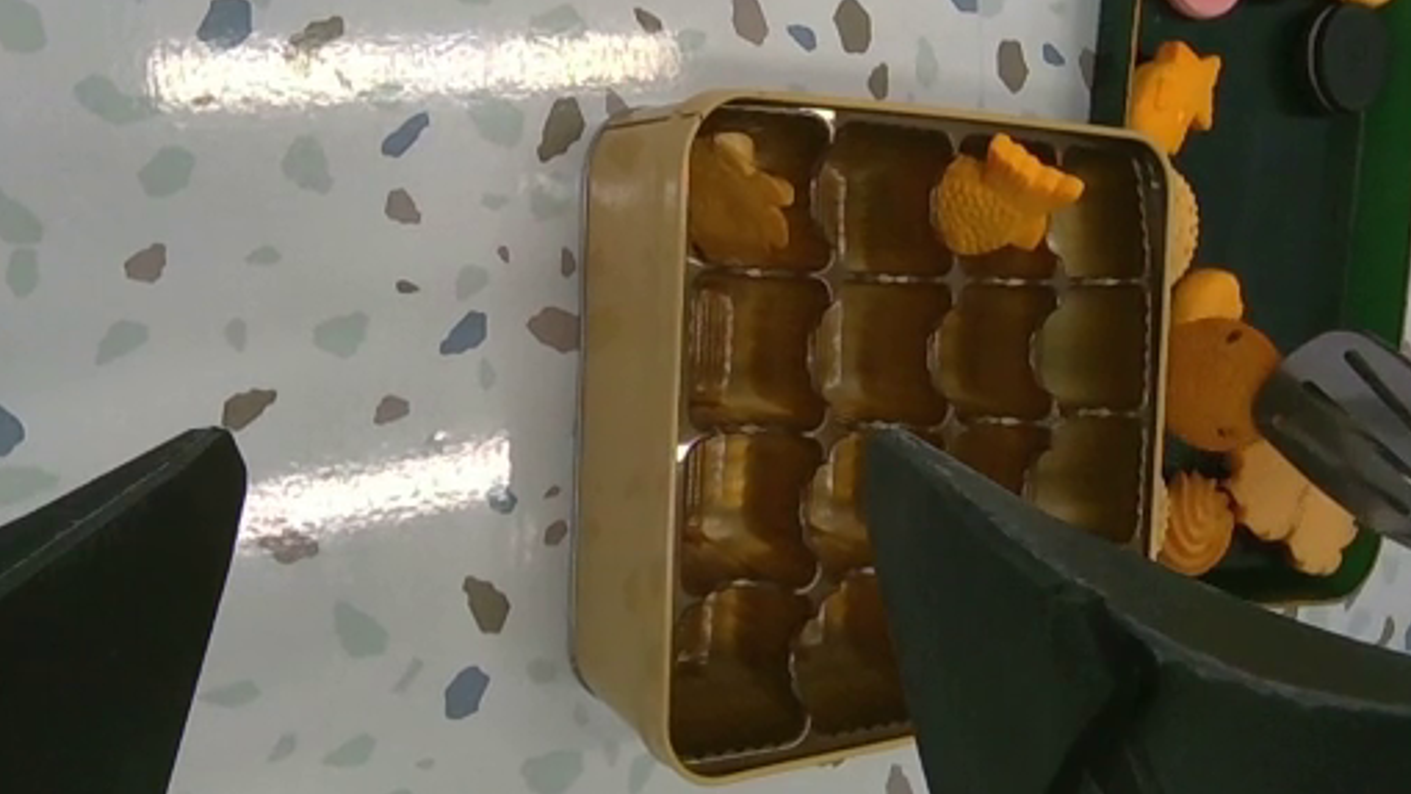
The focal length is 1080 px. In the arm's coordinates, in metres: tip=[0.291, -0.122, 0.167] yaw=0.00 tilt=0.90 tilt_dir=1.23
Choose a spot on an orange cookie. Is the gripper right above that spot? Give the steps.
Orange cookie: pixel (1218, 358)
Where the gripper would land: (340, 353)
Gap right in the picture ≈ 0.311 m
Gap up in the picture ≈ -0.009 m
Picture right, in the arm's axes = (cos(yaw), sin(yaw)) = (cos(0.00), sin(0.00)) = (1.000, 0.000)
Picture up, in the arm's axes = (-sin(yaw), cos(yaw)) = (0.000, 1.000)
Move = gap right * picture right + gap up * picture up = 0.311 * (1.000, 0.000) + (-0.009) * (0.000, 1.000) = (0.311, -0.009) m
Target = tip + move = (0.291, -0.122) + (0.311, -0.009) = (0.602, -0.131) m
Distance to move = sqrt(0.311^2 + (-0.009)^2) = 0.311 m
Lined up (within 0.02 m)? 0.311 >= 0.02, so no
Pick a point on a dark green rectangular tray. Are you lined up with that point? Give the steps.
Dark green rectangular tray: pixel (1304, 195)
Where the gripper would land: (340, 353)
Gap right in the picture ≈ 0.405 m
Gap up in the picture ≈ 0.056 m
Picture right, in the arm's axes = (cos(yaw), sin(yaw)) = (cos(0.00), sin(0.00)) = (1.000, 0.000)
Picture up, in the arm's axes = (-sin(yaw), cos(yaw)) = (0.000, 1.000)
Move = gap right * picture right + gap up * picture up = 0.405 * (1.000, 0.000) + 0.056 * (0.000, 1.000) = (0.405, 0.056) m
Target = tip + move = (0.291, -0.122) + (0.405, 0.056) = (0.696, -0.066) m
Distance to move = sqrt(0.405^2 + 0.056^2) = 0.409 m
Lined up (within 0.02 m)? 0.409 >= 0.02, so no
